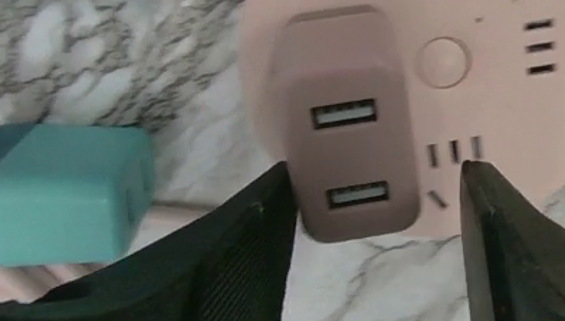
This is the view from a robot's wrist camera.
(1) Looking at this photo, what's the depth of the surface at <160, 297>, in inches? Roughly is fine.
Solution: It's 3 inches away.
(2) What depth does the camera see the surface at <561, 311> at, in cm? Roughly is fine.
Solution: Looks like 6 centimeters.
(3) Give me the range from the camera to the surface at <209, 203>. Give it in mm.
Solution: I'd say 218 millimeters.
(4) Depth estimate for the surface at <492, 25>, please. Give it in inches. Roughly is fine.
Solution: 6 inches or so.
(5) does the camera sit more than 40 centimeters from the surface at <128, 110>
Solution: no
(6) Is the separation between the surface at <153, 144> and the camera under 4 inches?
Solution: no
